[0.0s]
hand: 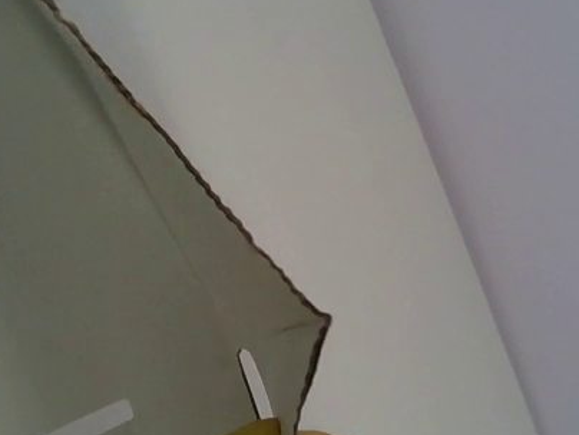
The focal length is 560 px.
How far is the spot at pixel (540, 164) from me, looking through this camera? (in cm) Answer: 50.1 cm.
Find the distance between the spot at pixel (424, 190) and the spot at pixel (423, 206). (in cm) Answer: 1.7 cm.
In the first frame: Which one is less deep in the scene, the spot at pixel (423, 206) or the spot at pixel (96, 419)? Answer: The spot at pixel (96, 419).
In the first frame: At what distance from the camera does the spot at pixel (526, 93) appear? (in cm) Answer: 49.3 cm.
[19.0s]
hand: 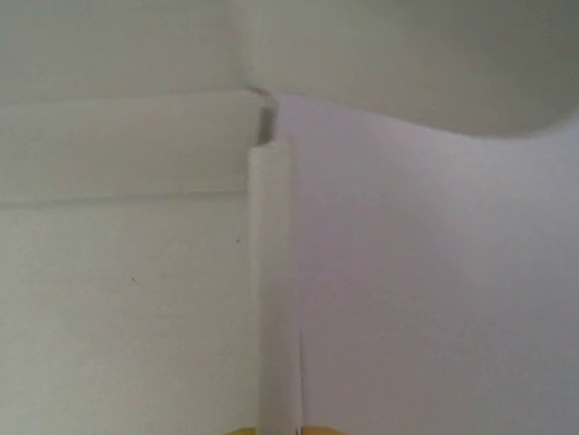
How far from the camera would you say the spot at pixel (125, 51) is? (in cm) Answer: 11.4 cm.
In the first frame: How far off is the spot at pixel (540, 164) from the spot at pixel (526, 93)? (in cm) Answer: 6.3 cm.
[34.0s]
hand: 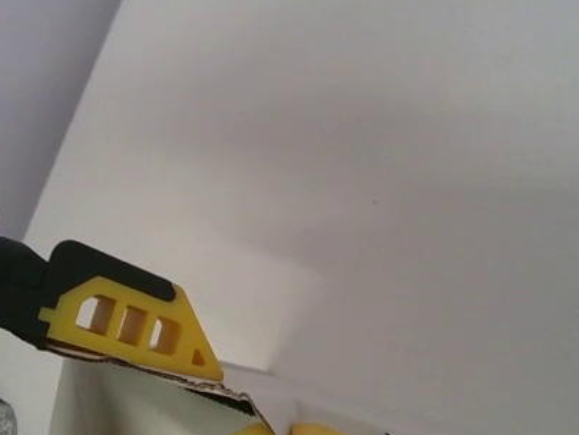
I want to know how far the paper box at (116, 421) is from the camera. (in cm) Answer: 16.4 cm.
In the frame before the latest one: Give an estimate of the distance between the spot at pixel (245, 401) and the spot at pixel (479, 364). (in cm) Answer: 4.5 cm.
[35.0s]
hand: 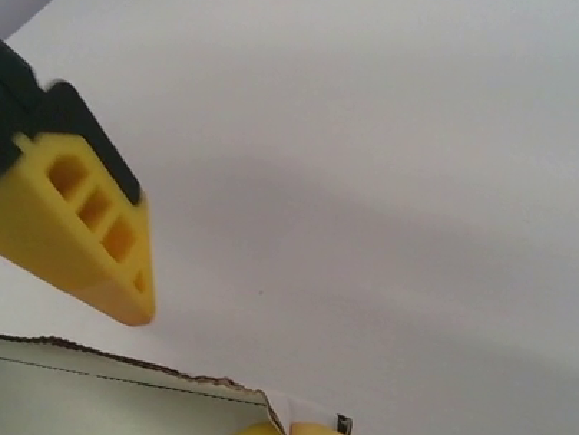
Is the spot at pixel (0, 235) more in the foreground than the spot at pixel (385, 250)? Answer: Yes.
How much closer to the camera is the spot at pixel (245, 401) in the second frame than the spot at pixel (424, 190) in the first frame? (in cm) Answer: 37.7 cm.
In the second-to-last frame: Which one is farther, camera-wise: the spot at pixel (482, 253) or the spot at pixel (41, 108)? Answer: The spot at pixel (41, 108).
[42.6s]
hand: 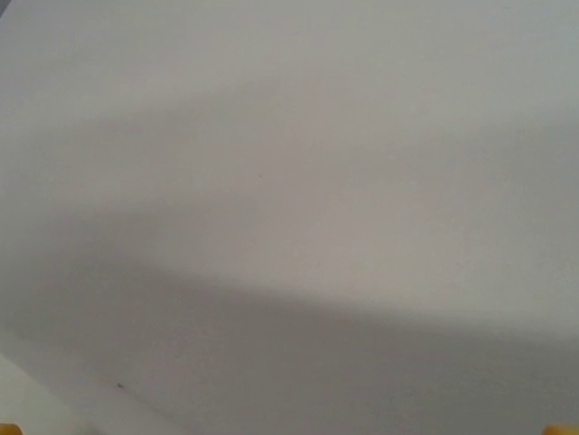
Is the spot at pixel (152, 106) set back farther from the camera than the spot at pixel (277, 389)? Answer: Yes.
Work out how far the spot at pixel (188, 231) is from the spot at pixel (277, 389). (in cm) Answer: 9.8 cm.
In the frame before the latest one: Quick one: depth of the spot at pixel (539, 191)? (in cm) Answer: 25.0 cm.
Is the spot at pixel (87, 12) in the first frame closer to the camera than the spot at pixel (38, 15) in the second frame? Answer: No.
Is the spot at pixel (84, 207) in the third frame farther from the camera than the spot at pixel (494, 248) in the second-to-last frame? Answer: Yes.
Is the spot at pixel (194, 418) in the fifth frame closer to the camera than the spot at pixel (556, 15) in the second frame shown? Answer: No.
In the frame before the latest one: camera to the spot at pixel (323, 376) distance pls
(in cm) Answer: 22.6 cm.
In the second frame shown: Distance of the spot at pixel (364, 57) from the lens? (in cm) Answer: 11.2 cm.
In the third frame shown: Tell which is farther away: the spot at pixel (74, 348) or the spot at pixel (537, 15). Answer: The spot at pixel (537, 15).
